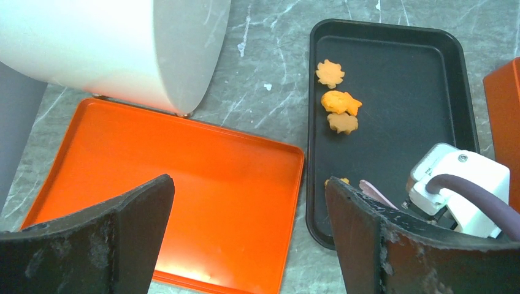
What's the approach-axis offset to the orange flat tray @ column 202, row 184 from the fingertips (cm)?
10.6 cm.
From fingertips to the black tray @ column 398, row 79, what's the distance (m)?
0.374 m.
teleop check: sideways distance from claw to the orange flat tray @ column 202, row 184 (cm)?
7.1 cm to the left.
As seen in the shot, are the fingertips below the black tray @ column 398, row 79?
Yes.
